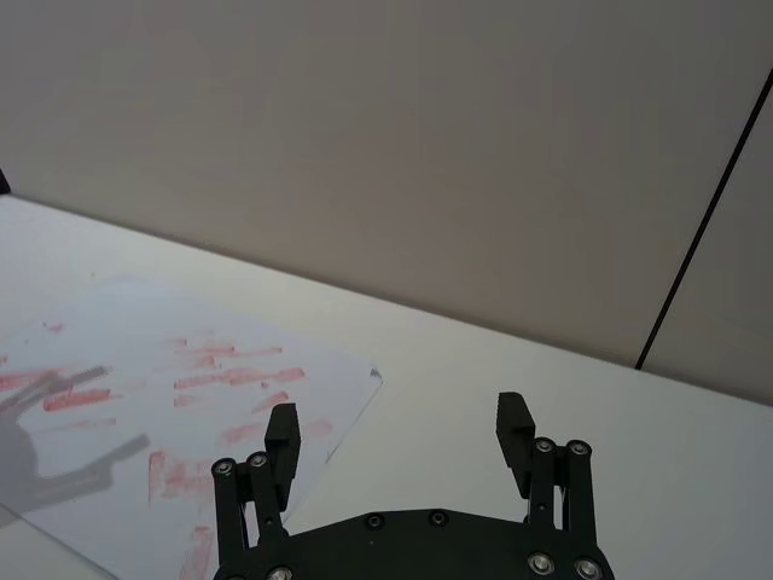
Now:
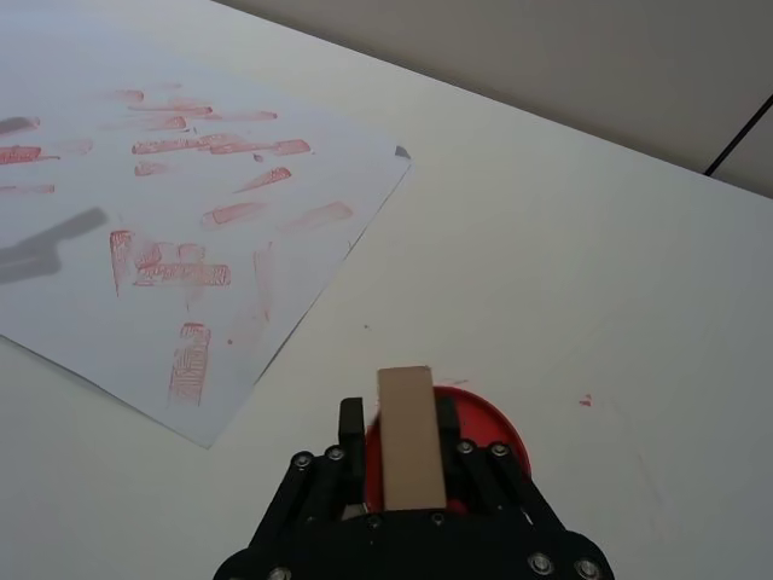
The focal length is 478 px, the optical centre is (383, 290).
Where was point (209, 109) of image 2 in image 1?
[232, 348]
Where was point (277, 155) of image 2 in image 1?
[279, 381]
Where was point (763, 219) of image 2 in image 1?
[687, 405]
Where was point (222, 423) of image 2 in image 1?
out of view
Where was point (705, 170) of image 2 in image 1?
[635, 365]
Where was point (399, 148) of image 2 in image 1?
[373, 370]
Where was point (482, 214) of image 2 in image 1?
[438, 419]
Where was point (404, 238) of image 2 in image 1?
[372, 445]
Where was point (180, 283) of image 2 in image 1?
[196, 493]
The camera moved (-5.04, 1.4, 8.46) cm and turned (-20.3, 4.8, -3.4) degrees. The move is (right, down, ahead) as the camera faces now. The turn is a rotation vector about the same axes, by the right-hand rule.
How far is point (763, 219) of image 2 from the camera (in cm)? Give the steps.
Match in image 1: (687, 405)
Lens distortion: small
With the camera's turn undone = (687, 405) rotated by (20.3, -4.8, 3.4) degrees = (625, 247)
Shift in x = 625 - 763 = -138 px
Pixels from centre = 625 - 383 = 242 px
Depth = (focal length * move right - pixels from centre * move ahead) / shift = (478 * (-5.04) - 242 * 8.46) / (-138) = (-2409.12 - 2047.32) / (-138) = -4456.44 / (-138) = 32.3 cm
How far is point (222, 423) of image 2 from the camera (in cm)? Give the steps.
Match in image 1: out of view, so can't triangulate
Depth by eye: about 18.5 cm
